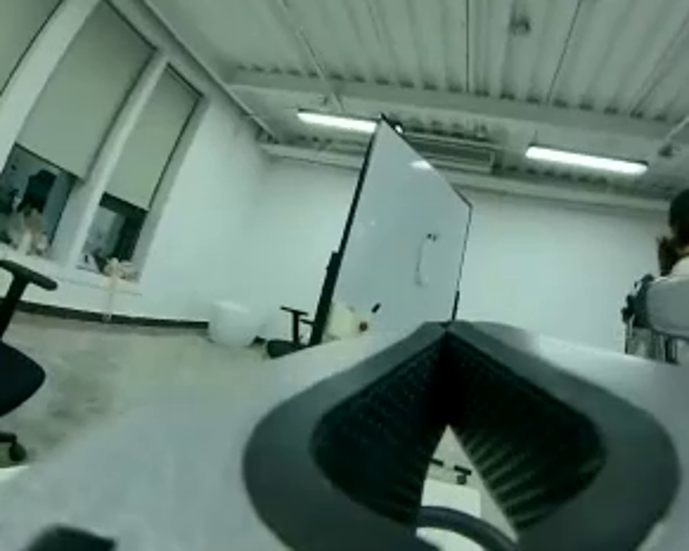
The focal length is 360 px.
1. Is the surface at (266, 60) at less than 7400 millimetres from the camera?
Yep
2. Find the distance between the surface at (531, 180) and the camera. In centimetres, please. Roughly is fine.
378
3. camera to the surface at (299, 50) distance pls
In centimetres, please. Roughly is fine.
290
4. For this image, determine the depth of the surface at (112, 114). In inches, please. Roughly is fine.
116
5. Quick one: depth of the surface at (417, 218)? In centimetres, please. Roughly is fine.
169
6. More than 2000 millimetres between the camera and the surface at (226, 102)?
Yep
